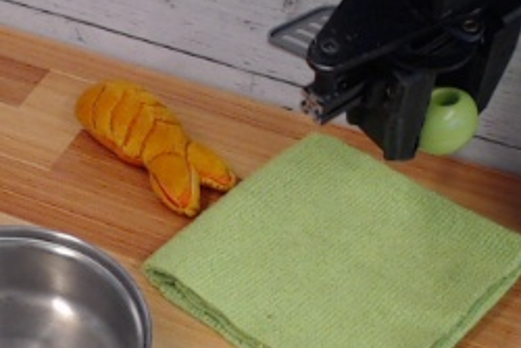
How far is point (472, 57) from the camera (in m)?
0.420
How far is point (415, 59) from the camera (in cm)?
39.4
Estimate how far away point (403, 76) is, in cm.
38.7
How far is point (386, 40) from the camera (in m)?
0.376
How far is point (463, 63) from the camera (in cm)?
42.6
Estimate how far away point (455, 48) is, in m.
0.426
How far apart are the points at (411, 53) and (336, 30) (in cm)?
3.2
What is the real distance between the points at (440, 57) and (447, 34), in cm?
3.5
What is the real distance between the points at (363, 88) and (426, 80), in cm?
1.9
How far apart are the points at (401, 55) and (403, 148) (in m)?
0.043
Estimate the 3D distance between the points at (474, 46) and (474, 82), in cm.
1.5
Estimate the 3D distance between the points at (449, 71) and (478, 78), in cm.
1.5
